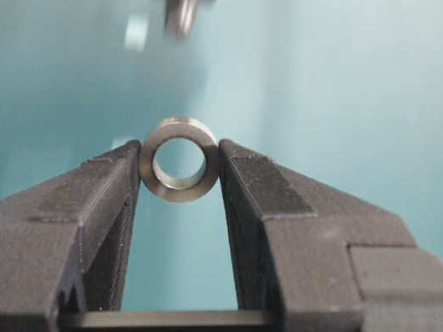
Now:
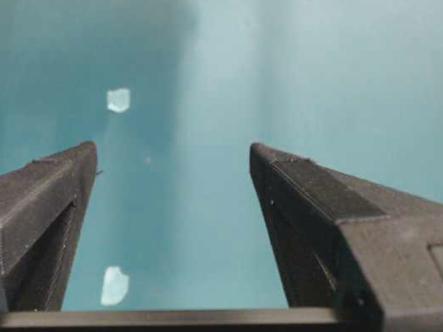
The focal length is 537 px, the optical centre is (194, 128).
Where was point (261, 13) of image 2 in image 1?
[264, 87]
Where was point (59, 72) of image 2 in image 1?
[66, 121]
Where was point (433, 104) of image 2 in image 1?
[424, 188]
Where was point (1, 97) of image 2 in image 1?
[5, 138]
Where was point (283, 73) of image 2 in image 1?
[283, 145]
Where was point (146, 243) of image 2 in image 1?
[140, 301]
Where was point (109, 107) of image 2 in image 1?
hidden
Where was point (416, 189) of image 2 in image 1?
hidden
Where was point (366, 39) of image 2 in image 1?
[362, 121]
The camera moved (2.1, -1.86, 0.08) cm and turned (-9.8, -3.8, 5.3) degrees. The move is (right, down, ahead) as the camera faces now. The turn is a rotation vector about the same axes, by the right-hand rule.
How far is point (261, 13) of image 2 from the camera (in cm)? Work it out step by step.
Same point in image 1: (264, 87)
Lens distortion: small
With the camera's turn undone = (264, 87) rotated by (9.8, 3.8, -5.3) degrees = (295, -17)
Parallax in x = 295 - 261 = 34 px
Pixels from centre = 295 - 194 = 101 px
Depth = (focal length · move right - pixels from centre · move ahead) / parallax = (537 · 2.1 - 101 · 0.08) / 34 = (1127.7 - 8.08) / 34 = 1119.62 / 34 = 32.9 cm
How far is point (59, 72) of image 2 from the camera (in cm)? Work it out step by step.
Same point in image 1: (66, 121)
Lens distortion: small
With the camera's turn undone = (66, 121) rotated by (9.8, 3.8, -5.3) degrees = (97, 39)
Parallax in x = 97 - 59 = 38 px
Pixels from centre = 97 - 194 = -97 px
Depth = (focal length · move right - pixels from centre · move ahead) / parallax = (537 · 2.1 - (-97) · 0.08) / 38 = (1127.7 - (-7.76)) / 38 = 1135.46 / 38 = 29.9 cm
